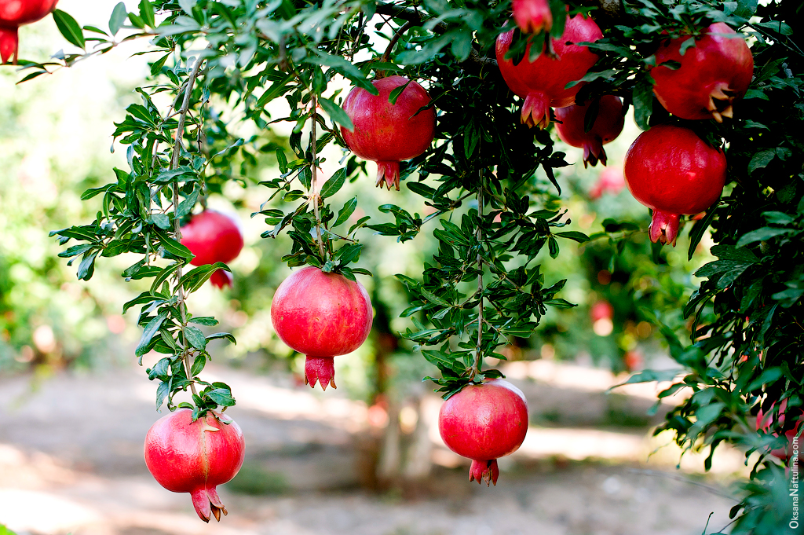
Find which of the point at x=222, y=232 and the red pomegranate seen at x=321, y=319 lies farther from the camera. Answer in JSON.
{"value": "point at x=222, y=232"}
I'd like the distance from the camera to the point at x=475, y=87. In centimeters, please. A rough figure will do. Answer in JSON.
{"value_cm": 74}
Give me the depth of the point at x=188, y=435. In centimeters, please. A rough figure will do. Answer in JSON.
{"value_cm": 67}
Depth reading at the point at x=701, y=27? In centimeters, please. A rough figure will do. Answer in JSON.
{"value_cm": 61}
If you stretched a string from the red pomegranate seen at x=321, y=319 straight to the point at x=188, y=435, how long would it be? In centimeters, please. A rough figure will do. Answer in JSON.
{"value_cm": 15}
